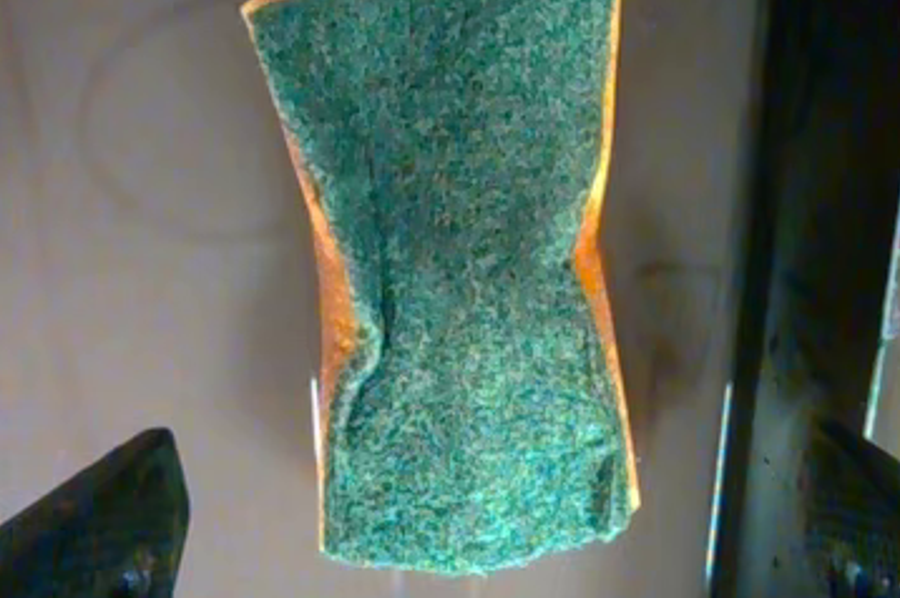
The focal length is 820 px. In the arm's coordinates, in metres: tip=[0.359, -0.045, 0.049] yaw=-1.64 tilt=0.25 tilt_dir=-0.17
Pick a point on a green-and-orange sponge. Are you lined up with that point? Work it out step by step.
Green-and-orange sponge: at (458, 257)
Going straight down, the gripper lands at: (487, 363)
Error right in the image ≈ -0.004 m
Error up in the image ≈ 0.017 m
Image right, in the arm's axes = (cos(yaw), sin(yaw)) = (cos(-1.64), sin(-1.64)) = (-0.069, -0.998)
Image up, in the arm's axes = (-sin(yaw), cos(yaw)) = (0.998, -0.069)
Move = error right × image right + error up × image up = -0.004 × (-0.069, -0.998) + 0.017 × (0.998, -0.069) = (0.017, 0.003) m
New position = tip + move = (0.359, -0.045) + (0.017, 0.003) = (0.376, -0.042) m
Length of the move = √(0.017² + 0.003²) = 0.017 m
Lined up (within 0.02 m)? 0.017 < 0.02, so yes
